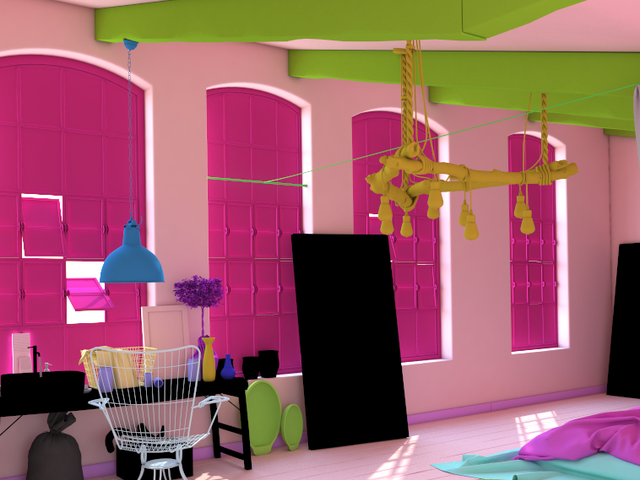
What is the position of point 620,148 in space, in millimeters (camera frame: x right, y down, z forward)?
(4459, -1354, 11050)

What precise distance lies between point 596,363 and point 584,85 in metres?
6.86

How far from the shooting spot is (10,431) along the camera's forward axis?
618cm

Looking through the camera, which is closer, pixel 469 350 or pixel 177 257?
pixel 177 257

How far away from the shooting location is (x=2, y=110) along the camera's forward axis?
6.54m

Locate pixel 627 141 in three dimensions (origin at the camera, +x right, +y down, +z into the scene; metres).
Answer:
(4.53, -1.45, 10.95)

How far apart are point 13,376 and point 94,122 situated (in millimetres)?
2428

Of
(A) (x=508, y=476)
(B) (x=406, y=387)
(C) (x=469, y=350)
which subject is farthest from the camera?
(C) (x=469, y=350)

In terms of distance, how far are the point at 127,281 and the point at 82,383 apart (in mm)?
869

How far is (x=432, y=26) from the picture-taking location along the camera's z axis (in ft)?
10.6

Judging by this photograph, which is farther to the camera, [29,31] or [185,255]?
[185,255]

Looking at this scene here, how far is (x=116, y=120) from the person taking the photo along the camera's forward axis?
710 cm

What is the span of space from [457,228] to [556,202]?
7.42 ft

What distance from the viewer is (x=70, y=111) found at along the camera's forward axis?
6.86 m

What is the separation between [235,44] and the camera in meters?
7.62

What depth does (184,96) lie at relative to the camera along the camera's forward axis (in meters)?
7.27

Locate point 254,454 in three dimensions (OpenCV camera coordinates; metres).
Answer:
(-0.64, 2.08, 7.19)

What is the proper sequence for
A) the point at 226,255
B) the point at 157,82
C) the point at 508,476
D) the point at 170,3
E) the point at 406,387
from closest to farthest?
the point at 170,3 → the point at 508,476 → the point at 157,82 → the point at 226,255 → the point at 406,387

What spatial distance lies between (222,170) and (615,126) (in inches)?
189

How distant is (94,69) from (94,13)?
1.62 ft

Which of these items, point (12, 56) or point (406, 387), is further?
point (406, 387)

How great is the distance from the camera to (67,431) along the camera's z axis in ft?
21.1

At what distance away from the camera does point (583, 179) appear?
10806 mm
